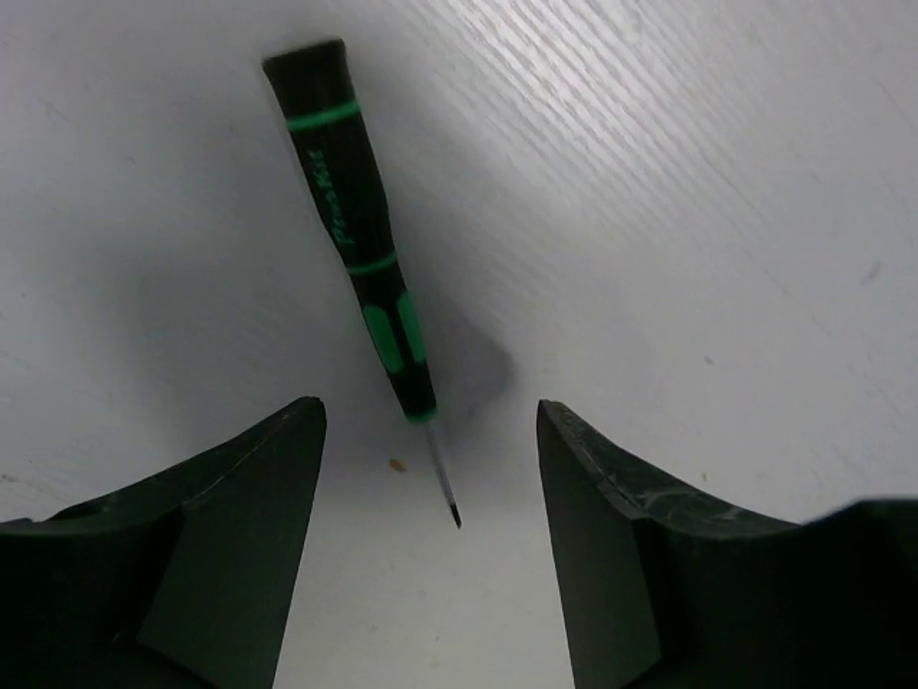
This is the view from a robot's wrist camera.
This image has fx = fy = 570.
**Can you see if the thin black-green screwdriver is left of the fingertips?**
Yes.

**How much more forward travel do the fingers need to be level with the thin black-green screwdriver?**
0.035 m.

